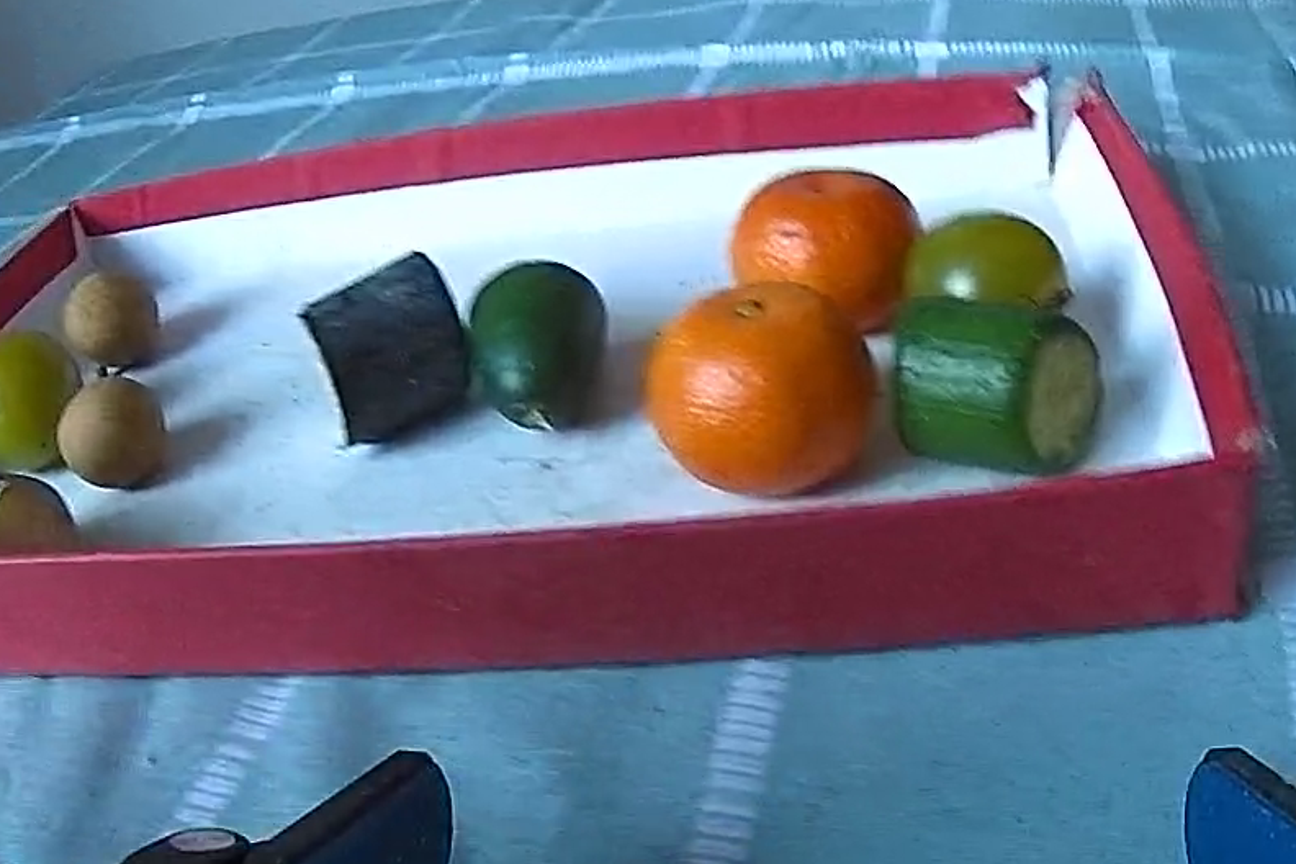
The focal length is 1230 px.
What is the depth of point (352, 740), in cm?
18.8
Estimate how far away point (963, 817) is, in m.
0.169
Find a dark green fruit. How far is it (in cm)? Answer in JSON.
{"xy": [537, 318], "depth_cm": 24.9}
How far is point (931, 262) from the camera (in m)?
0.255
